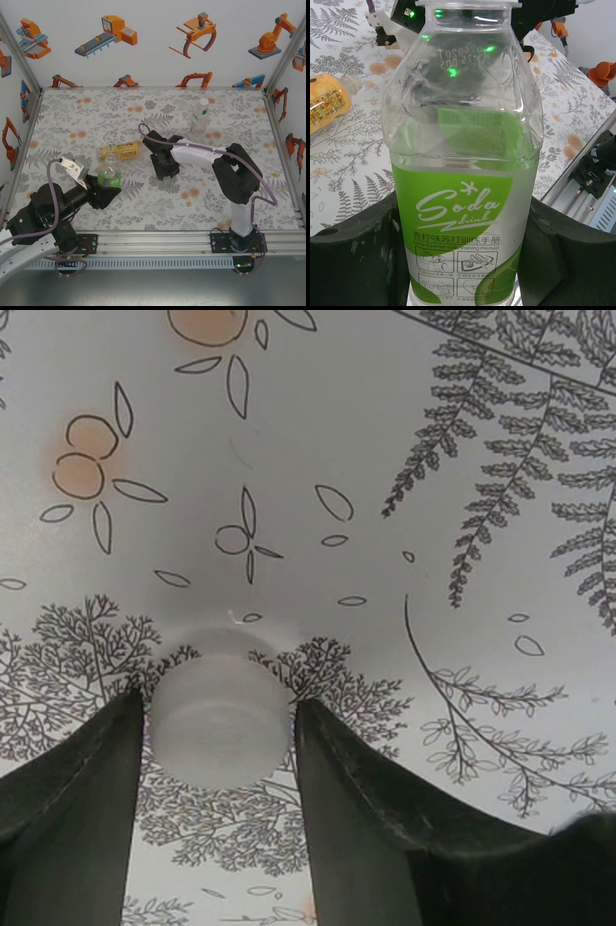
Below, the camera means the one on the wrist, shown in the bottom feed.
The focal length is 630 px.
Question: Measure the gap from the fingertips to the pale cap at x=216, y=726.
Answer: roughly 1.4 centimetres

